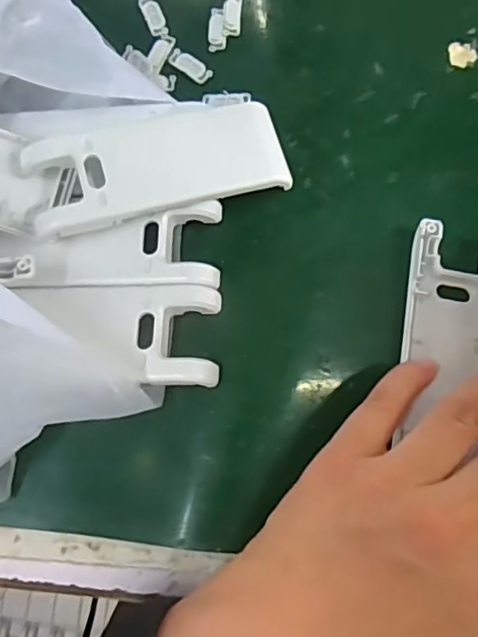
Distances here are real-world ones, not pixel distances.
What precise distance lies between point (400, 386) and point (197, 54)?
0.176 meters

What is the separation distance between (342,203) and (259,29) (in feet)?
0.312

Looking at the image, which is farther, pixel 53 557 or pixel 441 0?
pixel 441 0

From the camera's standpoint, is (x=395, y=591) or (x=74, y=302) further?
(x=74, y=302)

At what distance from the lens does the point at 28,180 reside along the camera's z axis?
0.766 ft

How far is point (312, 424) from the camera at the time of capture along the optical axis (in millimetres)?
228

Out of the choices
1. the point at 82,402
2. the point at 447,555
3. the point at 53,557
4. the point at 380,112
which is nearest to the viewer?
the point at 447,555

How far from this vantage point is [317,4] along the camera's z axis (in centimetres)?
26.5

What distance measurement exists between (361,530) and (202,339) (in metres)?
0.093

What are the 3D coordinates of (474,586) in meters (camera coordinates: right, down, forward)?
(0.068, 0.077, 0.168)

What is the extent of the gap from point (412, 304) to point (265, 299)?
0.199 ft

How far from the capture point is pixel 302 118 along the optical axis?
0.819 feet

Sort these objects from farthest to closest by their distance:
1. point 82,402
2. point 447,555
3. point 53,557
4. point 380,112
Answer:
point 380,112
point 53,557
point 82,402
point 447,555

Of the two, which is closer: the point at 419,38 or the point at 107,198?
the point at 107,198

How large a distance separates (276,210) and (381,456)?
10.7cm

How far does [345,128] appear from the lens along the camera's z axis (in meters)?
0.252

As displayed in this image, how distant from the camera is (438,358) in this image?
233mm

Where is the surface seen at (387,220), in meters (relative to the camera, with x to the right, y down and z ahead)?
(0.064, -0.042, 0.244)

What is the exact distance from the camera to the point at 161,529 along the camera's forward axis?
0.775 ft

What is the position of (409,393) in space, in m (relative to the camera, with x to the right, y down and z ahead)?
(0.061, 0.027, 0.209)

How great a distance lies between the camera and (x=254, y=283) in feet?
0.774

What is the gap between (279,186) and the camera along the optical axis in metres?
0.238

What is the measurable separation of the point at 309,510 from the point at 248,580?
3.1 centimetres
